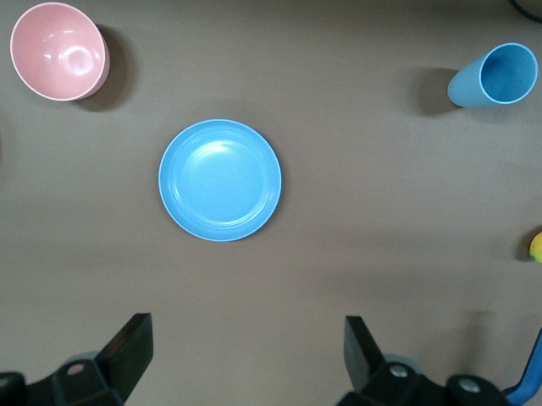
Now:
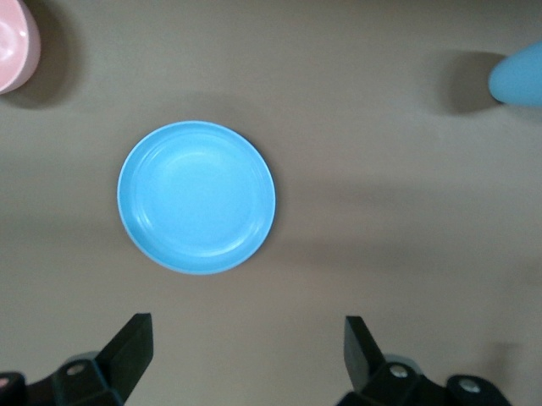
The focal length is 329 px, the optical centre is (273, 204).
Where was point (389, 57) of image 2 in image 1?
[369, 71]
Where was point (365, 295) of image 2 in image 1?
[356, 265]
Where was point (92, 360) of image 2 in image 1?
on the gripper
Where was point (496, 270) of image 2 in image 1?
[466, 245]
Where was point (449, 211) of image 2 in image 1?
[423, 193]
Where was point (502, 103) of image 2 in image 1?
[460, 107]
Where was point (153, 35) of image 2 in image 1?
[190, 57]
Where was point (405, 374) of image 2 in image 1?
on the gripper
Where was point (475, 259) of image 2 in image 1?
[447, 235]
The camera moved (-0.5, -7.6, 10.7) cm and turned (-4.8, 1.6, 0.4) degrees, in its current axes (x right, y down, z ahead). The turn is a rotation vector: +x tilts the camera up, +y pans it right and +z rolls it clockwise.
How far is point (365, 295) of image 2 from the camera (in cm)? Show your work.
In image 1: (356, 265)
Lens distortion: small
Corrected for the turn = (356, 265) rotated by (4.8, -1.6, -0.4) degrees = (346, 236)
Shift in y = 236 − 295 = -59 px
Pixels from centre = 236 − 204 = 32 px
Depth = (focal length × move down − pixels from centre × move ahead) ÷ shift = (329 × (-7.6) − 32 × 10.7) ÷ (-59) = (-2500.4 − 342.4) ÷ (-59) = -2842.8 ÷ (-59) = 48.2 cm
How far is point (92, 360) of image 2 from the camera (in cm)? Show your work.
In image 1: it moves with the camera, so can't triangulate
Estimated depth ≈ 11.2 cm
